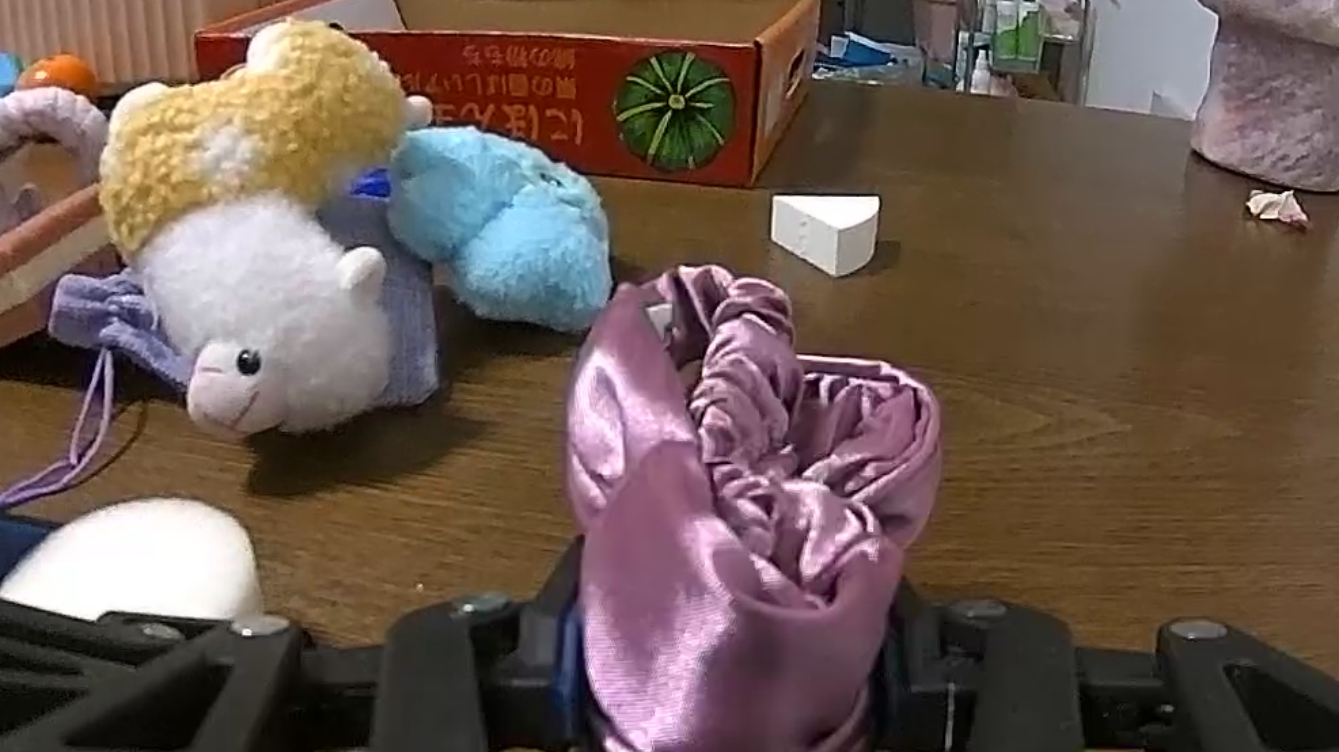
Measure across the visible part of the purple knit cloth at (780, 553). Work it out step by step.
True size ≈ 3.5 cm
Edges: (583, 553), (903, 553)
Apparent size = 903 - 583 = 320 px
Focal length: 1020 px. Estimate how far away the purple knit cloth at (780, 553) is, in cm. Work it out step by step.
Distance from the camera = focal length * true size / apparent size = 1020 * 3.5 / 320 = 11.2 cm
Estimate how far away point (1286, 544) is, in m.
0.244
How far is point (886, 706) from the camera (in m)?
0.099
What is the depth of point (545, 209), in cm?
34.1
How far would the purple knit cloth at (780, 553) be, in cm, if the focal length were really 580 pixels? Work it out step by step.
Distance from the camera = focal length * true size / apparent size = 580 * 3.5 / 320 = 6.3 cm
